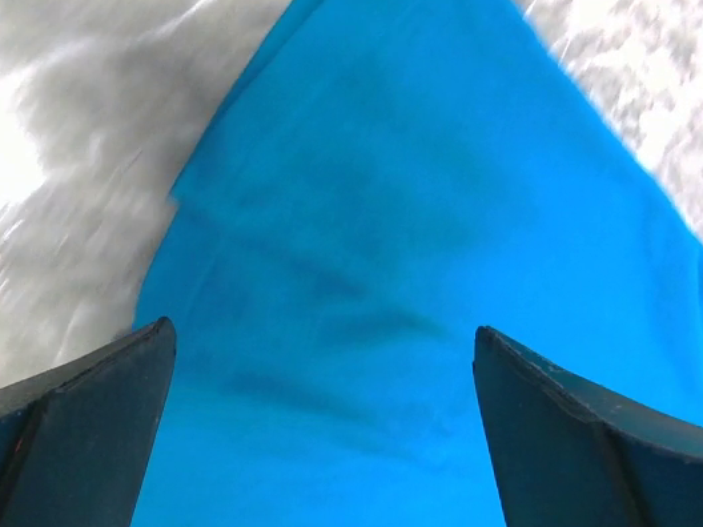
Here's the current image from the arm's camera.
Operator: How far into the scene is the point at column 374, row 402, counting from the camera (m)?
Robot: 0.253 metres.
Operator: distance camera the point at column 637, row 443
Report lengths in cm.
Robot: 6.7 centimetres.
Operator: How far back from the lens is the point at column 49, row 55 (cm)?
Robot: 14.8 centimetres.
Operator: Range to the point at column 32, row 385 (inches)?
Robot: 3.7 inches.
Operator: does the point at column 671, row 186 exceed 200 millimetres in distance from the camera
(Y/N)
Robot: Y.
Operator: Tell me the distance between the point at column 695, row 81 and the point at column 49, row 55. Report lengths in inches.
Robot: 10.6 inches.
